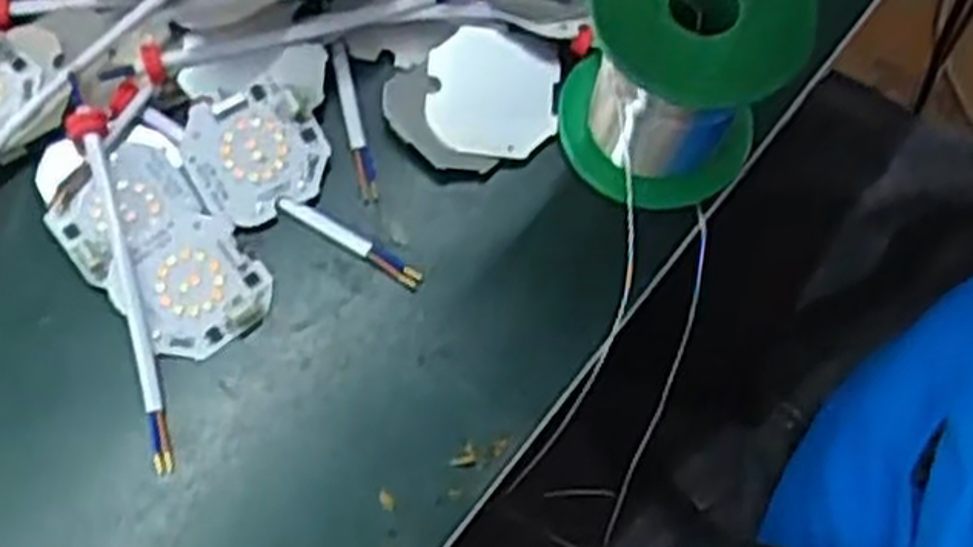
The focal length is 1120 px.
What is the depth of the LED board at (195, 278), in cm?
37.7
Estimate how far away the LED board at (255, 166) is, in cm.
38.8
